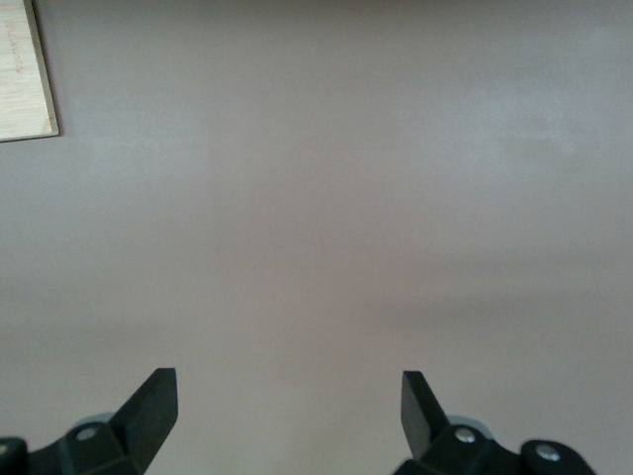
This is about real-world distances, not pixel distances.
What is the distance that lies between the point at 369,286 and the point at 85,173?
477 mm

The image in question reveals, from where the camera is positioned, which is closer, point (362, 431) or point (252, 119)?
point (252, 119)

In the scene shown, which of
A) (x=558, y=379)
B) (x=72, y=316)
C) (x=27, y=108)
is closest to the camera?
(x=27, y=108)

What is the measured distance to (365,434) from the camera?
0.667 m

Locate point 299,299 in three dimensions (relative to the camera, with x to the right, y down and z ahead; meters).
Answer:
(-0.032, 0.098, 0.625)

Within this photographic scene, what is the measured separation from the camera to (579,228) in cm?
62.3

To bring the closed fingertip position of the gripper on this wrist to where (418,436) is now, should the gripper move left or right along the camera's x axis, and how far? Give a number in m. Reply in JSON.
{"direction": "right", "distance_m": 0.043}

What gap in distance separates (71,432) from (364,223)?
1.737 ft

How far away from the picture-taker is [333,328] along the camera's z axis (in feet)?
2.082

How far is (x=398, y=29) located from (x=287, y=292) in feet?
1.432

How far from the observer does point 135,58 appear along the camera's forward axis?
1.835 ft

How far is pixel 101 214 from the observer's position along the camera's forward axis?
1.945 ft

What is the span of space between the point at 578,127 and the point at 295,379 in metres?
0.612

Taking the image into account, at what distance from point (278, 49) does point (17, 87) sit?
1.261 ft

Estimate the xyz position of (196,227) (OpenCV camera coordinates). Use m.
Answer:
(-0.193, -0.019, 0.601)

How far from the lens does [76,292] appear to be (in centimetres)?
61.0

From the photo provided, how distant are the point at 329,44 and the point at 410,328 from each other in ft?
1.526

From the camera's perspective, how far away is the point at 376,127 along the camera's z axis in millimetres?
587

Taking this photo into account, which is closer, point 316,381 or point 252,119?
point 252,119

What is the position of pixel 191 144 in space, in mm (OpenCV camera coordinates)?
(-194, -143, 581)

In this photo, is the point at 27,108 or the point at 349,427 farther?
the point at 349,427

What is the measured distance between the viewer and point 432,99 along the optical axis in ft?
1.912

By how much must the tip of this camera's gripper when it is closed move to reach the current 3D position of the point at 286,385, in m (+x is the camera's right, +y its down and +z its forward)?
(-0.045, 0.188, 0.483)

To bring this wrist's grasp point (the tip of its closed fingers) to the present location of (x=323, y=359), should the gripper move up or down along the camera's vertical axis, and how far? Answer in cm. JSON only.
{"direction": "down", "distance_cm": 14.3}

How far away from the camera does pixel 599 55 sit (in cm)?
58.0

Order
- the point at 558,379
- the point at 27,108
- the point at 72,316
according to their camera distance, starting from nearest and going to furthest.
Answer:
the point at 27,108, the point at 72,316, the point at 558,379

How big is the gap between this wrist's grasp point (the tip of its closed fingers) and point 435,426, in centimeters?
6.8
